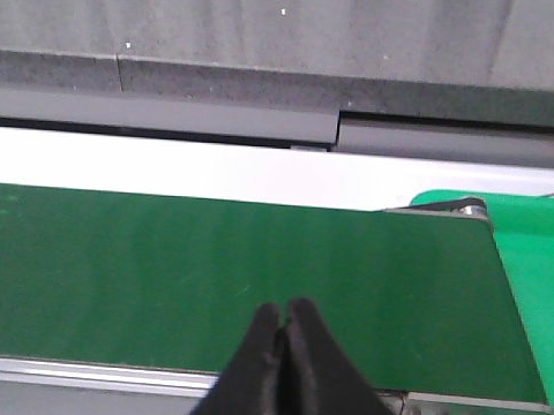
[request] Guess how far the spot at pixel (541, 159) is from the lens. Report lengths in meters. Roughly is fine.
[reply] 0.60
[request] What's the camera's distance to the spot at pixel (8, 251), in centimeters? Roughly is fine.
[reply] 37
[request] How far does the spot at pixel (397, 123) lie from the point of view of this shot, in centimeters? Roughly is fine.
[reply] 60
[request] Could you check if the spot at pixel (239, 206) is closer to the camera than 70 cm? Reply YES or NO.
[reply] YES.
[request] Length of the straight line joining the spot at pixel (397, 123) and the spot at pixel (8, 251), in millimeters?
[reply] 394
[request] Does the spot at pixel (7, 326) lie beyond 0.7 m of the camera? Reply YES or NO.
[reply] NO.
